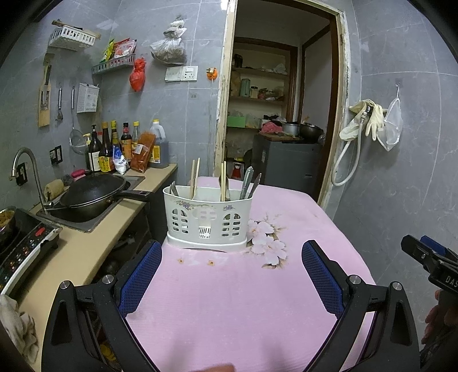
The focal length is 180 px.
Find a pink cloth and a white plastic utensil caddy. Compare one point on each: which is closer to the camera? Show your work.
Pink cloth: at (209, 308), depth ≈ 24.3 cm
White plastic utensil caddy: at (205, 222), depth ≈ 34.5 cm
Comparison: 24.3 < 34.5
Closer: pink cloth
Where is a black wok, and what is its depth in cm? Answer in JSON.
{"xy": [91, 194], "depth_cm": 46.9}
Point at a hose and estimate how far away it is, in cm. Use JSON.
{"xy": [368, 110], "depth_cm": 64.1}
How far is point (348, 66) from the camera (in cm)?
67.4
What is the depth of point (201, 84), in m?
0.77
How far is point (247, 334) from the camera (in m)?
0.20
